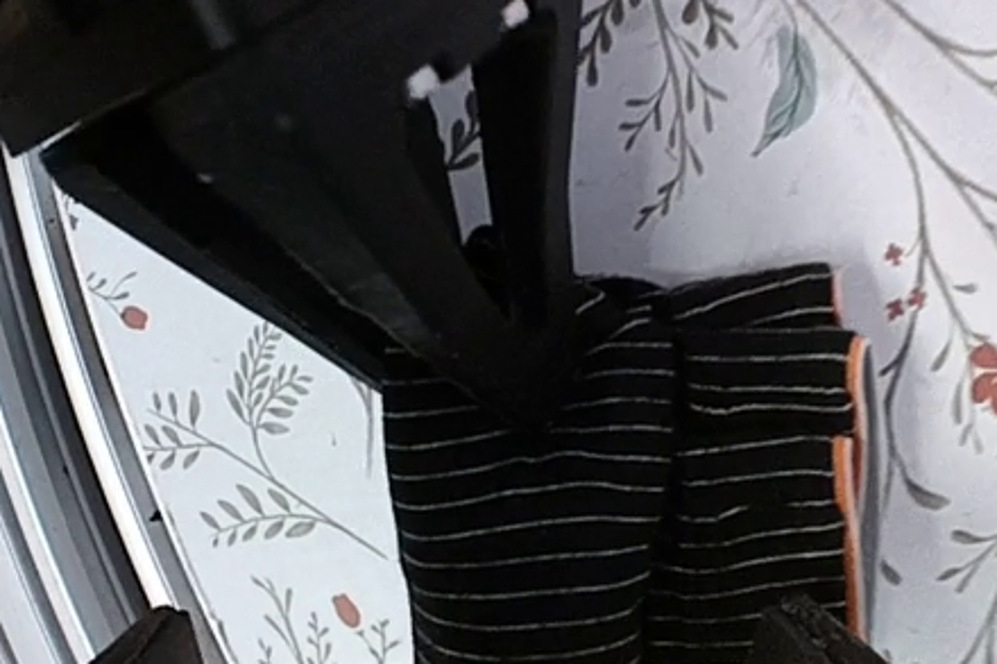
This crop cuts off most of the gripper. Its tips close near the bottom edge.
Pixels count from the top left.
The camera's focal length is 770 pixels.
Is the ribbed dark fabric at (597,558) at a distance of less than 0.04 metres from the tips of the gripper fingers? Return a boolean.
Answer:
True
